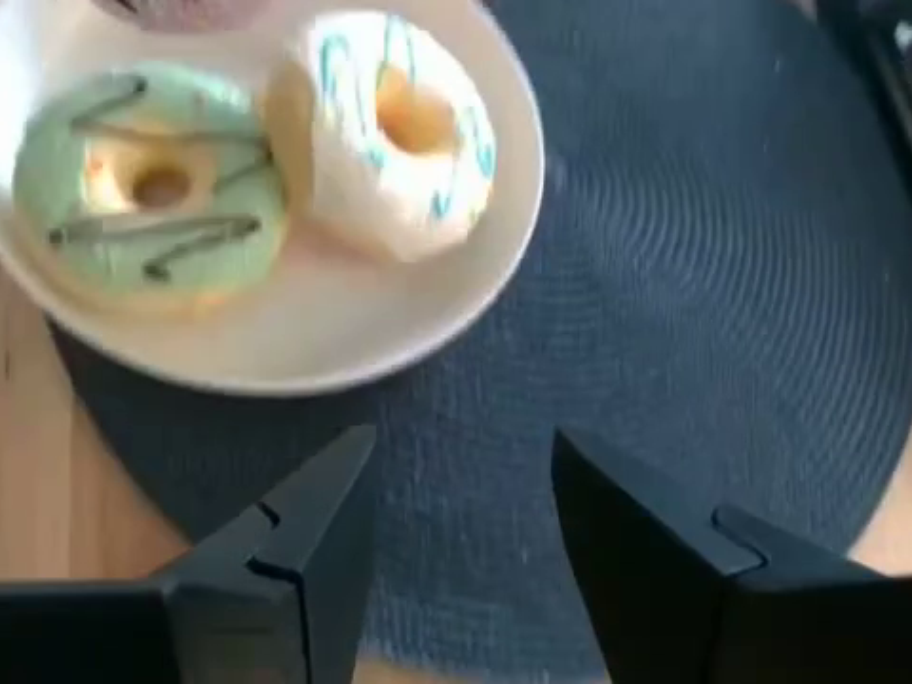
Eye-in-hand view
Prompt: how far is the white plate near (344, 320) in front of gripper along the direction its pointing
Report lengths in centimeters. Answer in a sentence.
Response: The approach-axis offset between the TCP and the white plate near (344, 320) is 10.3 centimeters.

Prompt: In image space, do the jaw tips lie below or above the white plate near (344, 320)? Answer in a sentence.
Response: The jaw tips appear below the white plate near (344, 320) in the picture.

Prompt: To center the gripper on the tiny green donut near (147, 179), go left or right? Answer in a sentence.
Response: Measured against the claw, the tiny green donut near (147, 179) lies left.

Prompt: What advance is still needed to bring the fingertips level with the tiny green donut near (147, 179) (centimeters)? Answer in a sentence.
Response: Only counting the approach direction, the tiny green donut near (147, 179) is forward of the fingertip plane by 10.5 centimeters.

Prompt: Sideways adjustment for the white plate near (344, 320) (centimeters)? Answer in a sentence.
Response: Lining my fingers up with the white plate near (344, 320) takes a sideways move of 3.6 centimeters left.

